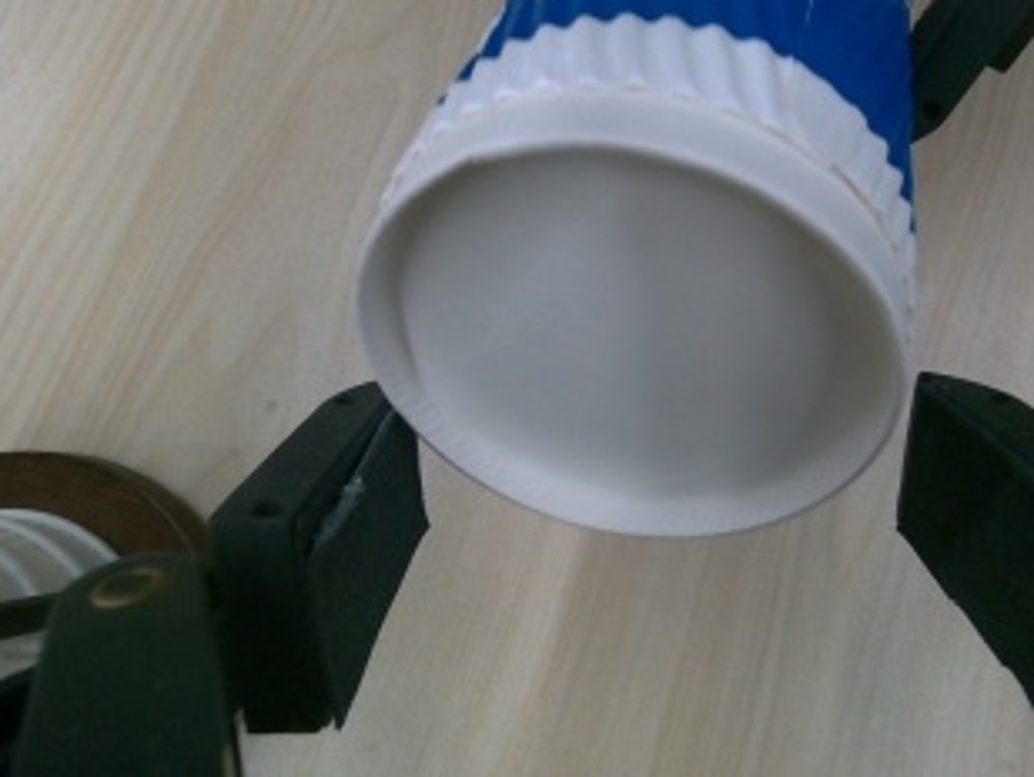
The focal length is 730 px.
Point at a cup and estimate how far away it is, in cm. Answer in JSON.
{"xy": [634, 283], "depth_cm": 7.3}
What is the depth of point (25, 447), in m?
0.193
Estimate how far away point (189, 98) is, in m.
0.214
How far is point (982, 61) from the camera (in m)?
0.107
